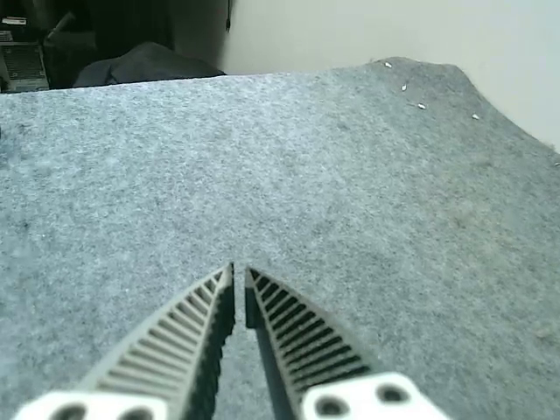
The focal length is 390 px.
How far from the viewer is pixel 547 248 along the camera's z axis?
334 mm

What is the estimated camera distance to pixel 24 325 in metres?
0.206

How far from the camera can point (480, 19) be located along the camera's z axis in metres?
0.527

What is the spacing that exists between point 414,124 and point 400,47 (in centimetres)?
26.2

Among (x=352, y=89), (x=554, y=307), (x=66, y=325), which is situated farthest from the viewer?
(x=352, y=89)

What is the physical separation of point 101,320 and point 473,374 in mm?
218

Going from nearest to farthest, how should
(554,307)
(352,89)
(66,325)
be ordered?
(66,325), (554,307), (352,89)

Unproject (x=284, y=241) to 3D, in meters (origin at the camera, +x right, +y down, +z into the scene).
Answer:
(0.003, 0.018, 0.276)

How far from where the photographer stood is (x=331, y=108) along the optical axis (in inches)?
16.09

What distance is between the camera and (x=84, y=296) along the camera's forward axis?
0.726ft

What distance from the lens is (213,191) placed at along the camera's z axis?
29.3 centimetres

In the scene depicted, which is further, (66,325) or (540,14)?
(540,14)

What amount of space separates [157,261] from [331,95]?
27.5cm

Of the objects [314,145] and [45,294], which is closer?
[45,294]

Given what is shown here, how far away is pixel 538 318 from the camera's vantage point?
0.919 ft

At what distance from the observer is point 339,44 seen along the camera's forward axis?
0.710 metres

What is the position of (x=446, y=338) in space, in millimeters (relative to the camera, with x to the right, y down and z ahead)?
(105, 77, 251)

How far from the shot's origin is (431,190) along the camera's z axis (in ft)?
1.147

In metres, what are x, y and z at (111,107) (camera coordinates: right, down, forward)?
(-0.141, -0.091, 0.331)

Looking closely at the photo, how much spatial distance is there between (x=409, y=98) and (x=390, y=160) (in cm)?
12.8

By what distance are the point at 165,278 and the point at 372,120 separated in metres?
0.272

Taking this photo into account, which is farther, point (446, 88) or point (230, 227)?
point (446, 88)

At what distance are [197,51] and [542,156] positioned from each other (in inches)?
36.42
